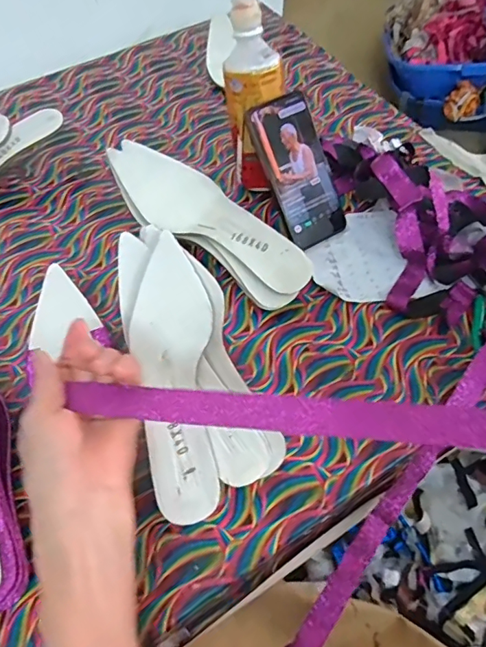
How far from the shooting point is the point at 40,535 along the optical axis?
27.6 cm

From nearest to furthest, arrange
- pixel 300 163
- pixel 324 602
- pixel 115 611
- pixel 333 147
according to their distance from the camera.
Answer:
1. pixel 115 611
2. pixel 324 602
3. pixel 300 163
4. pixel 333 147

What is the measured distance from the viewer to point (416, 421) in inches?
11.37

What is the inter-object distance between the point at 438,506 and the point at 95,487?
0.96m

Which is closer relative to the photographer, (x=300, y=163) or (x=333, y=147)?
(x=300, y=163)

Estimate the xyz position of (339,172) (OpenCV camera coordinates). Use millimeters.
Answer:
(124, -194, 609)

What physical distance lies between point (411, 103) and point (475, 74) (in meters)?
0.23

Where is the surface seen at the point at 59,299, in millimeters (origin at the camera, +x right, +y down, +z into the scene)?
(-179, -23, 461)

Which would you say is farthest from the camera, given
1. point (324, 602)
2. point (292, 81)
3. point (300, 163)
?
point (292, 81)

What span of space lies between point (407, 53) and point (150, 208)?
1.60 meters

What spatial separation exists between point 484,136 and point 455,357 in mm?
1496

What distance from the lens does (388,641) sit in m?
0.47

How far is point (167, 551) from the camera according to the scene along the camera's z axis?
39.3 centimetres

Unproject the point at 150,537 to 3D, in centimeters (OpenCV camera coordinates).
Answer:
(-7.8, 18.2, 40.2)

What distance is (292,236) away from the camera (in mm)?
557

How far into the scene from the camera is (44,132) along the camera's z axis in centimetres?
61.9

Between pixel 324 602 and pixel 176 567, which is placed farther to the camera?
pixel 324 602

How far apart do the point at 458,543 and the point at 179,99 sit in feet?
3.38

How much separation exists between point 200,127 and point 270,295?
0.34m

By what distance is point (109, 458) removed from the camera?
0.968 ft

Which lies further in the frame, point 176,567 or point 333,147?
point 333,147

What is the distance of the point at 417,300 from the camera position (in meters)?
0.52

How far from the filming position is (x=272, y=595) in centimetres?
48.5
